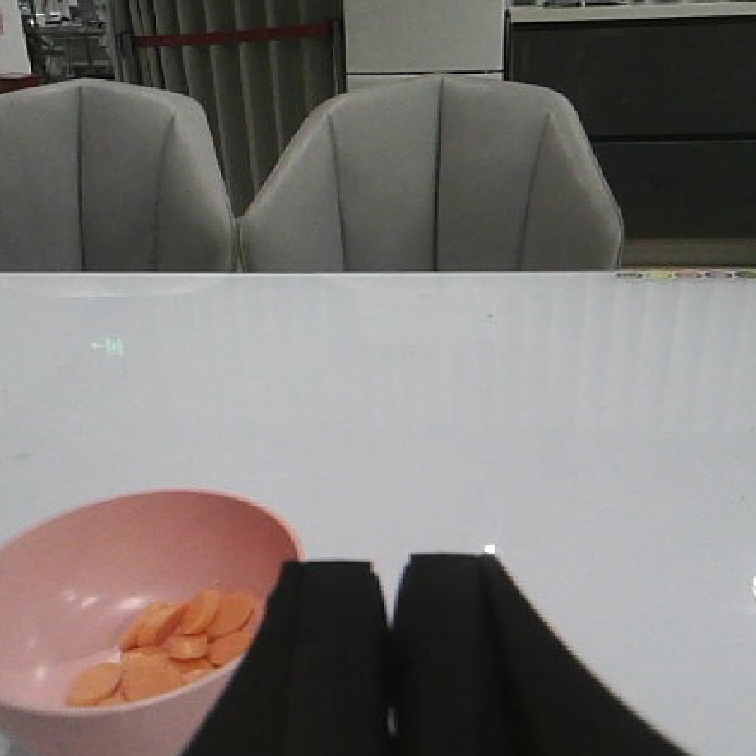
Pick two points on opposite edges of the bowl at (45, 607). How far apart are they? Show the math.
Real size ≈ 12.6 cm
Opposite edges: (27, 748), (175, 490)
Apparent size = √((175 − 27)² + (748 − 490)²) = 297 px
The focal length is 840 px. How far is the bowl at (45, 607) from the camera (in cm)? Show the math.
Distance = focal length × real size / apparent size = 840 × 12.6 / 297 = 35.6 cm
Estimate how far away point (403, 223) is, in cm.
115.1
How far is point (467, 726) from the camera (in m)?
0.086
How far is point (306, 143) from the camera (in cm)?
112.1
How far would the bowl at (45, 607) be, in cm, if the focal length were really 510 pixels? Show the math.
Distance = focal length × real size / apparent size = 510 × 12.6 / 297 = 21.6 cm
